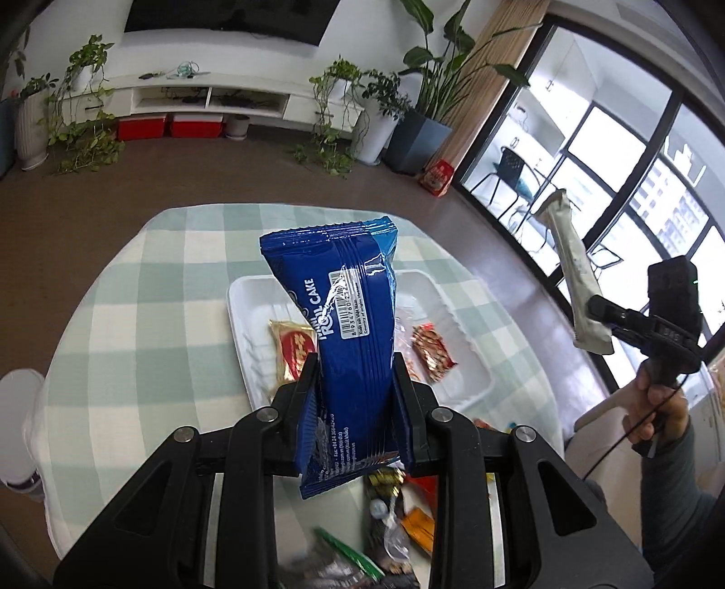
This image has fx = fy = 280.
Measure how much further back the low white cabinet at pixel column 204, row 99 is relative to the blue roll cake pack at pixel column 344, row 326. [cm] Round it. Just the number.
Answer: 117
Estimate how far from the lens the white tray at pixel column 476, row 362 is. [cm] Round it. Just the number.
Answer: 34
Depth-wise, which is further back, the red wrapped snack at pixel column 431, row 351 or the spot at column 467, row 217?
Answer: spot at column 467, row 217
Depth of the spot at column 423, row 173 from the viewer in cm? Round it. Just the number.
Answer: 220
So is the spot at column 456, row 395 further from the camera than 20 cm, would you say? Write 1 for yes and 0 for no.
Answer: 1
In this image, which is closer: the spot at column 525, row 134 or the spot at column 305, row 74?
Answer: spot at column 305, row 74
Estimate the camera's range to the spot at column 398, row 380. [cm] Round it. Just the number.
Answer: 10
